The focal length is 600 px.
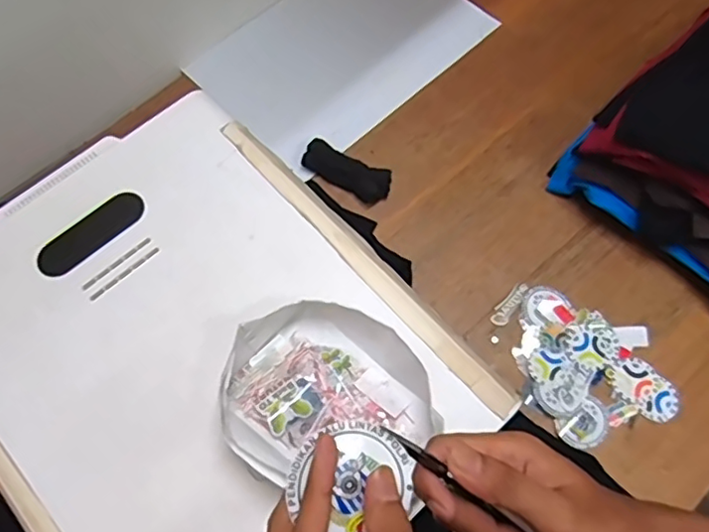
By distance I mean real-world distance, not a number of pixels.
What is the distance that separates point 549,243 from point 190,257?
462 millimetres

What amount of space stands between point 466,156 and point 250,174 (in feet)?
1.116

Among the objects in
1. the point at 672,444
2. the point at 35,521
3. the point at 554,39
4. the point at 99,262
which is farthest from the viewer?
the point at 554,39

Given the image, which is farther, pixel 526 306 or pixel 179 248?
pixel 526 306

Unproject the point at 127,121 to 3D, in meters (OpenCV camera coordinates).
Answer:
(-0.350, -0.223, 0.930)

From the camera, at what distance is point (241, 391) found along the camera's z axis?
55.1 cm

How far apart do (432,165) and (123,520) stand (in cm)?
57.4

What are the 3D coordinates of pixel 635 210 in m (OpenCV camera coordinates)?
(0.348, -0.068, 0.749)

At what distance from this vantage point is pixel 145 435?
0.558 metres

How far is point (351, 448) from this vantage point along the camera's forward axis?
0.304 meters

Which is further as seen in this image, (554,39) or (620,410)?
(554,39)

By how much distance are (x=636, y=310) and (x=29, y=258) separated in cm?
70.5

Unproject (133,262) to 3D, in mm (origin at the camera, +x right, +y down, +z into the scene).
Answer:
(-228, -4, 622)

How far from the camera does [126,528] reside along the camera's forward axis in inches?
20.65

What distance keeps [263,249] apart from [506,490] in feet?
1.246

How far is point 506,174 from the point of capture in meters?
0.836

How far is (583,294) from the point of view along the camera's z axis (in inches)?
30.43

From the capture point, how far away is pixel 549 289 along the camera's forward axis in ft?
2.484

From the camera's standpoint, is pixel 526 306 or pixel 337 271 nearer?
pixel 337 271

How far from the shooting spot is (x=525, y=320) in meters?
0.750

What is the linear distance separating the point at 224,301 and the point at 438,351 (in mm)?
216

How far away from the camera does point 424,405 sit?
21.66 inches

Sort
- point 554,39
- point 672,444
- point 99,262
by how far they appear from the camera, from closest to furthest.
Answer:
1. point 99,262
2. point 672,444
3. point 554,39
